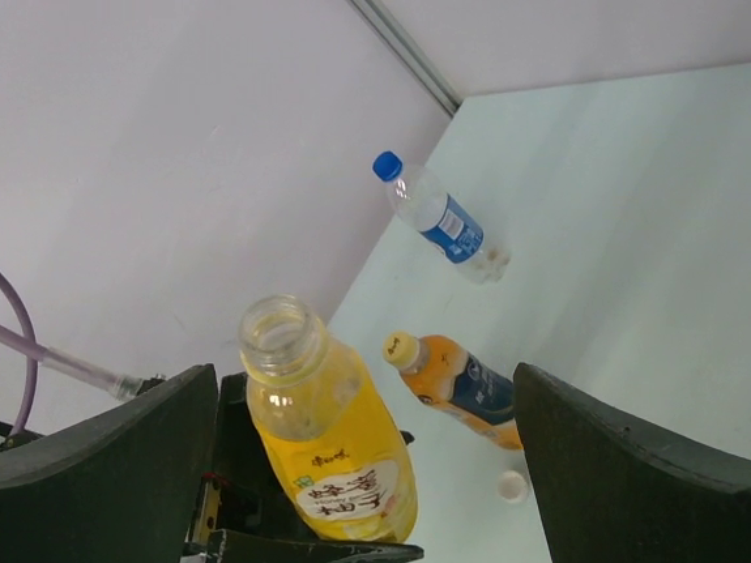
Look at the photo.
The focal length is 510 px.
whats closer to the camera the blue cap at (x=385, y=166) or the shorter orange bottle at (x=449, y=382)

the shorter orange bottle

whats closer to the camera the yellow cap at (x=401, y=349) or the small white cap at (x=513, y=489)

the yellow cap

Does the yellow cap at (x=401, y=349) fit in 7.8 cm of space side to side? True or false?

true

